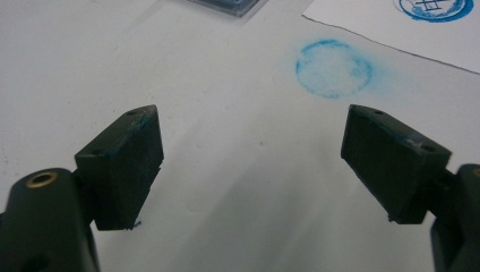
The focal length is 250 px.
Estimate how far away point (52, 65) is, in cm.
20.4
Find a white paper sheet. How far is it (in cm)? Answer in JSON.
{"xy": [444, 41], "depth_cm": 15.0}
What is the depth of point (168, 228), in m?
0.12
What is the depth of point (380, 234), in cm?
10.5
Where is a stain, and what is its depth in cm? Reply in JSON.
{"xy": [334, 70], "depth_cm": 15.3}
